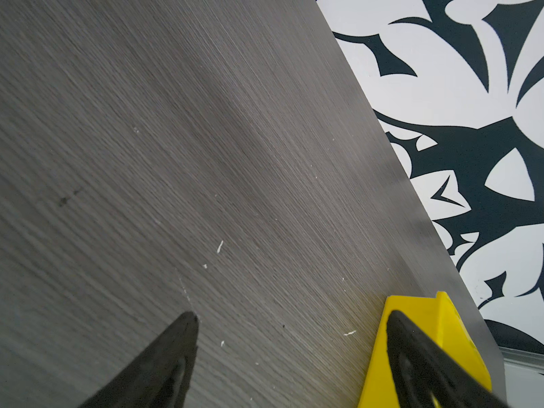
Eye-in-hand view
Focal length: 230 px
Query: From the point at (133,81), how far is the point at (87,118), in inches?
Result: roughly 1.7in
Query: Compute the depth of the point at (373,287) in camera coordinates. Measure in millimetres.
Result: roughly 316mm
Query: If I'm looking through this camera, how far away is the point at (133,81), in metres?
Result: roughly 0.178m
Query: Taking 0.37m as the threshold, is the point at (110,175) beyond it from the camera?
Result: no
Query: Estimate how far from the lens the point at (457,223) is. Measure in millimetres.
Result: roughly 523mm
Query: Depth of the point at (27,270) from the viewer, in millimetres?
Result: roughly 128mm
